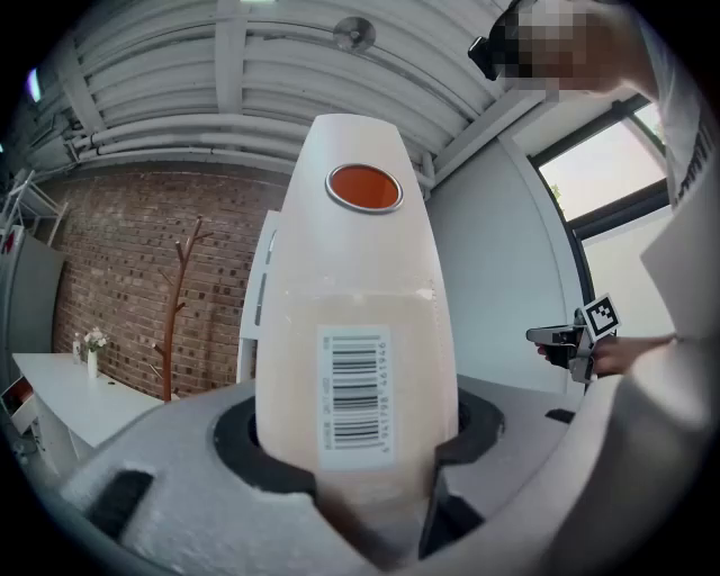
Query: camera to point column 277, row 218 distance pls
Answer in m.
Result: 0.803 m.
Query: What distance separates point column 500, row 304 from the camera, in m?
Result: 0.861 m.
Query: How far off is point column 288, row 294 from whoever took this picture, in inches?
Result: 2.9 in.
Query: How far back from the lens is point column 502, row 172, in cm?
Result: 88.5 cm.
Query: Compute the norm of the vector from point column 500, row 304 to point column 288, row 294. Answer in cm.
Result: 118.8 cm.
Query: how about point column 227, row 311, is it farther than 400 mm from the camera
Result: Yes.
